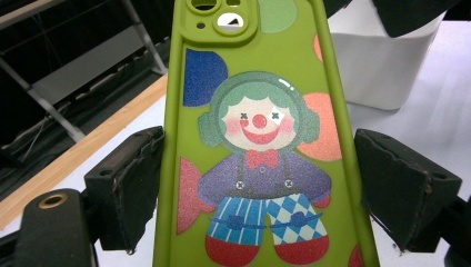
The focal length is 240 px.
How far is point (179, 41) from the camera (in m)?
0.101
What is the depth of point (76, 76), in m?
1.465
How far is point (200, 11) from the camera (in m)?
0.106
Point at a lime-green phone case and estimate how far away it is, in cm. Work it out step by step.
Location: (260, 208)
Opposite edges: (166, 133), (350, 133)
Apparent size = 350 - 166 = 184 px
Physical size ≈ 6.7 cm
Distance = focal length * physical size / apparent size = 240 * 6.7 / 184 = 8.7 cm
